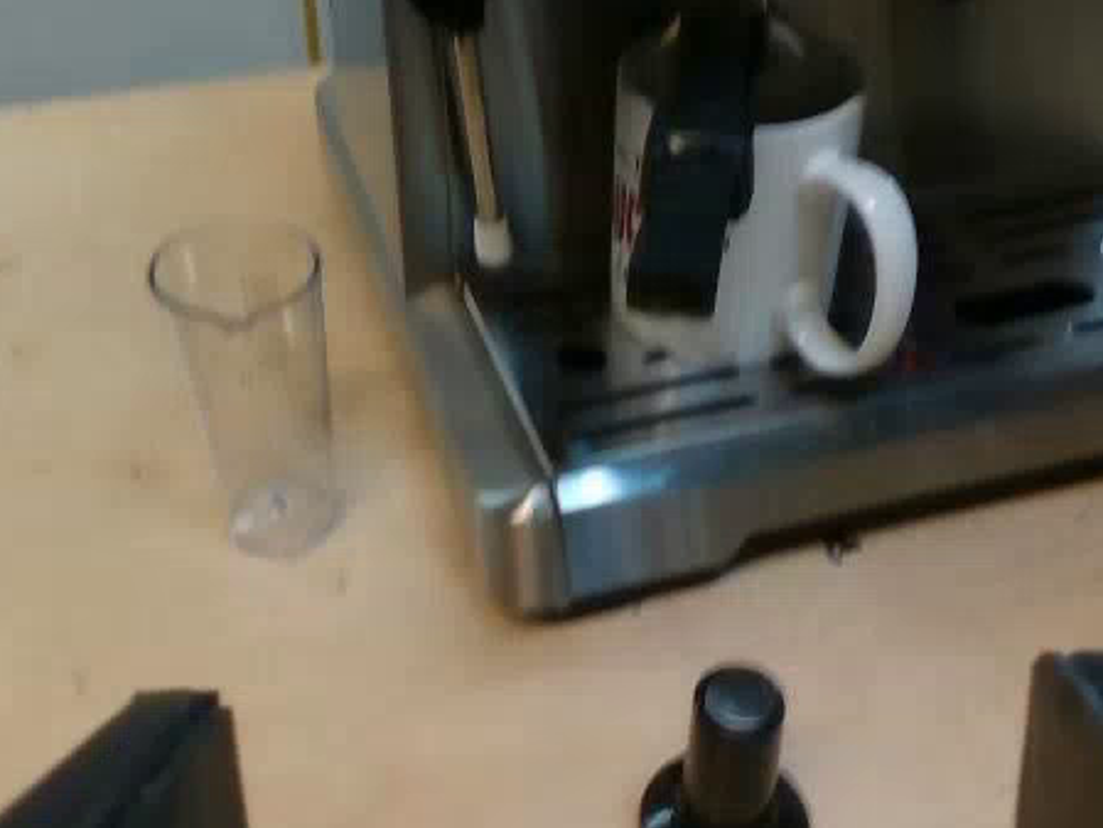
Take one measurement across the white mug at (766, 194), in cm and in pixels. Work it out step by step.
Physical span ≈ 11.2 cm
Endpoints: (760, 361), (773, 23)
Span in pixels = √((773 - 760)² + (361 - 23)²) = 338 px
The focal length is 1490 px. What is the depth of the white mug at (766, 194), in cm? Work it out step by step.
Distance from the camera = focal length · physical span / span in pixels = 1490 · 11.2 / 338 = 49.4 cm
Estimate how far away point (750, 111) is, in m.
0.37
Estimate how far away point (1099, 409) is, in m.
0.52
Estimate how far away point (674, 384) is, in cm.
50.3
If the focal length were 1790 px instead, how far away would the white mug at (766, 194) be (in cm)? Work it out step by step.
Distance from the camera = focal length · physical span / span in pixels = 1790 · 11.2 / 338 = 59.3 cm
